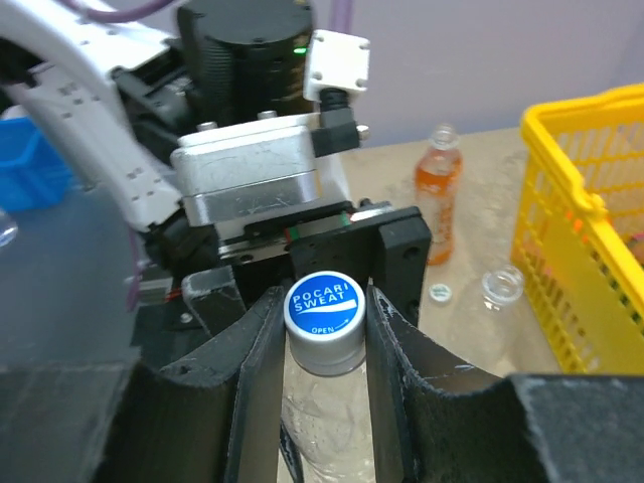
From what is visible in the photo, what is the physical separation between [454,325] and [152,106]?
13.25 inches

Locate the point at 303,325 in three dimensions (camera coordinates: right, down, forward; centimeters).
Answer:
(-0.7, 2.0, 10.2)

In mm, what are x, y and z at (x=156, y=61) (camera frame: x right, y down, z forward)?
(-116, -124, 262)

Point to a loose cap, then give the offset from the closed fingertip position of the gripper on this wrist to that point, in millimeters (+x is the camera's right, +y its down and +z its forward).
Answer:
(440, 293), offset (156, 46, 405)

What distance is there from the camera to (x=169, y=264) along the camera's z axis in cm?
53.0

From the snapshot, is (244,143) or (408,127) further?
(408,127)

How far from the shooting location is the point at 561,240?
400 mm

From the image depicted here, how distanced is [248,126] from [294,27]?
0.079 meters

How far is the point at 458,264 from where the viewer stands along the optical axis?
0.592 m

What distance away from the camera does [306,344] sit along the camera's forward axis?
8.9cm

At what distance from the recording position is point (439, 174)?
46.0 cm

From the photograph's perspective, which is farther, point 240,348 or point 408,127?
point 408,127

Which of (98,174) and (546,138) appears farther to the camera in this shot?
(98,174)

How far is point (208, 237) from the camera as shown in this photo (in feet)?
1.912

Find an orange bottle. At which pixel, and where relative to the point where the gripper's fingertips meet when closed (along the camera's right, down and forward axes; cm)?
(439, 196), offset (13.2, -7.9, 32.5)

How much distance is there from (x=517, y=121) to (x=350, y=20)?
40.5 centimetres

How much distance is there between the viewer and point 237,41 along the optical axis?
165mm

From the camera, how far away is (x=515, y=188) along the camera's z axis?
2.206ft

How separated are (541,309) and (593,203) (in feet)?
0.682
